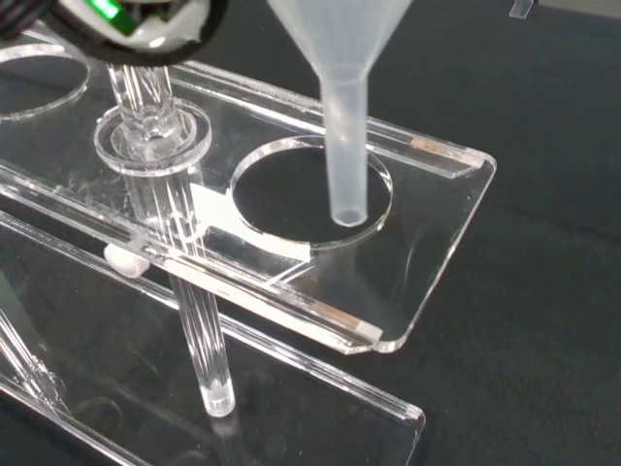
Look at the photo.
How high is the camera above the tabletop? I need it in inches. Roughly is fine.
12 in

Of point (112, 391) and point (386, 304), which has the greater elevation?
point (386, 304)

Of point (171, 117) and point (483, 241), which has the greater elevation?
point (171, 117)

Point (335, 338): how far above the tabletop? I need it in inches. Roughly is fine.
7 in

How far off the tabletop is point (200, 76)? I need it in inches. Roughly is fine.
7 in

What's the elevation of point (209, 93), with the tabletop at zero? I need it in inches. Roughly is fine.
7 in

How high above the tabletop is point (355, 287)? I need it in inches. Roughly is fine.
7 in

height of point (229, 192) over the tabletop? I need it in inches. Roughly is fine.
7 in

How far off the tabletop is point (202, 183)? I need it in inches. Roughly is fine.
7 in

